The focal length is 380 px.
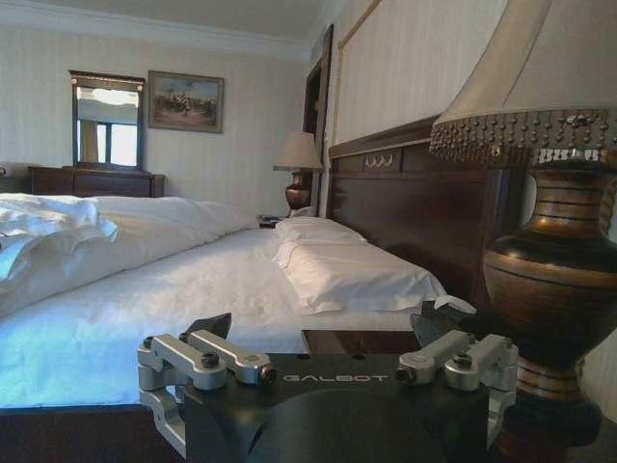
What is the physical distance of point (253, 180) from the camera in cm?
447.6

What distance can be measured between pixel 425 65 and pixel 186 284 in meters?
1.260

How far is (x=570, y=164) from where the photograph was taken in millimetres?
528

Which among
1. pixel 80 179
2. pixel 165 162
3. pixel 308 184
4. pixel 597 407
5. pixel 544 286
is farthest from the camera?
pixel 165 162

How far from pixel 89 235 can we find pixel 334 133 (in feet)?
7.223

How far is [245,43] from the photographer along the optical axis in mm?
4231

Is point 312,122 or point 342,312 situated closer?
point 342,312

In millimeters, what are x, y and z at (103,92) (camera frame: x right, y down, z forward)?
(-2156, -1520, 4029)

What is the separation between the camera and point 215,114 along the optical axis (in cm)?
429.1

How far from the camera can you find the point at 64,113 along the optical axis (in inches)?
158.19

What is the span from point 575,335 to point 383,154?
4.582 feet

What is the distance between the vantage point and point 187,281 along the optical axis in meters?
1.272

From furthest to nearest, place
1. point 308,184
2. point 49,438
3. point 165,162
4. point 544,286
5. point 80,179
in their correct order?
point 165,162 → point 80,179 → point 308,184 → point 49,438 → point 544,286

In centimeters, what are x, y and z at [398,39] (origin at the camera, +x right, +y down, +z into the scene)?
(45.7, -94.4, 182.3)

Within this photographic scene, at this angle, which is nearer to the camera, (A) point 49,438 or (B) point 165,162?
(A) point 49,438

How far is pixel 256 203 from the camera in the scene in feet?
14.838

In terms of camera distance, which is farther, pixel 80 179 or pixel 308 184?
pixel 80 179

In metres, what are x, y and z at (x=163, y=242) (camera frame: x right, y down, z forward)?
(-0.586, 0.037, 1.569)

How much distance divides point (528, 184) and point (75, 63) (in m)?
4.568

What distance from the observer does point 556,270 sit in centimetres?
50.8

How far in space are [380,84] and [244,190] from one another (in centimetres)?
270.8

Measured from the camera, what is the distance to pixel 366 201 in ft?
6.668

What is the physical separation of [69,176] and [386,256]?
3.549 metres
